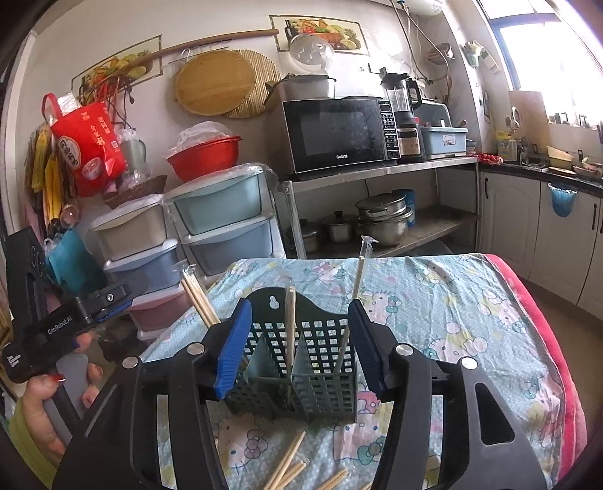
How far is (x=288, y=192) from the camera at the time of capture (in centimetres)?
71.9

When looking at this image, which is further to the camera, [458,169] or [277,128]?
[458,169]

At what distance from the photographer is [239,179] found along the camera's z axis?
2.263 ft

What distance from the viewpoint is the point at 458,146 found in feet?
3.242

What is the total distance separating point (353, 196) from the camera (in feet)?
3.976

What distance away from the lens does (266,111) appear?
0.932 meters

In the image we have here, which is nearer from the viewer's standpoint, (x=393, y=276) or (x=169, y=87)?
(x=393, y=276)

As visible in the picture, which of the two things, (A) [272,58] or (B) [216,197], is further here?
(A) [272,58]

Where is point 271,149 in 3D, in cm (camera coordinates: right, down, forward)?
(-12.2, -42.4, 93.8)

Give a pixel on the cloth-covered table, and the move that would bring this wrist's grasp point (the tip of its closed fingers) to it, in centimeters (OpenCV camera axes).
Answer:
(452, 313), offset (27.5, 8.2, 21.0)

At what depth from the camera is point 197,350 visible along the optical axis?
0.242 feet

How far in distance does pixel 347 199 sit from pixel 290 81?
704mm

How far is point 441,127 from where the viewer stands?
0.908 metres

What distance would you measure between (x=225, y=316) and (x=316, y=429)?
0.335 metres

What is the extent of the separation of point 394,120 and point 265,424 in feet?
3.420

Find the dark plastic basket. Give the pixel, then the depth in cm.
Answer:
(292, 362), 20.8 cm

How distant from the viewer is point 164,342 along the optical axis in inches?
15.95

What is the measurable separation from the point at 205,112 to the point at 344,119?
604 mm

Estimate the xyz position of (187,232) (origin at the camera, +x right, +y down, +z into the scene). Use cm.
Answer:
(-39.1, -5.3, 74.7)
